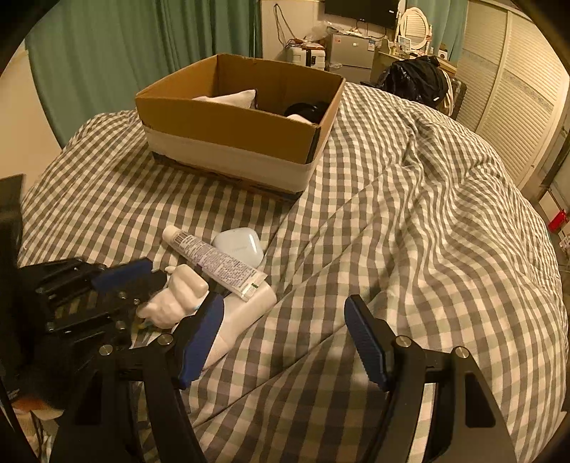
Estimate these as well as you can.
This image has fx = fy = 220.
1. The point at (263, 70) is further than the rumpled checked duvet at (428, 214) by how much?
~0.056 m.
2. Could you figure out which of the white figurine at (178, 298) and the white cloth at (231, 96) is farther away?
The white cloth.
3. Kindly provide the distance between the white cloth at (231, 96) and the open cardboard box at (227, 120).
~0.110 m.
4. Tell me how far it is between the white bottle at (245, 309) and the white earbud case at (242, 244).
~0.069 m.
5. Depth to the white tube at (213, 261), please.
~0.188 m.
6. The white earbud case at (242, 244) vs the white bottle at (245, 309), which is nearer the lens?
The white bottle.
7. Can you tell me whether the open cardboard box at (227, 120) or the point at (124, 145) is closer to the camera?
The open cardboard box at (227, 120).
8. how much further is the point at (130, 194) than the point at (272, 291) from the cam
~0.040 m.
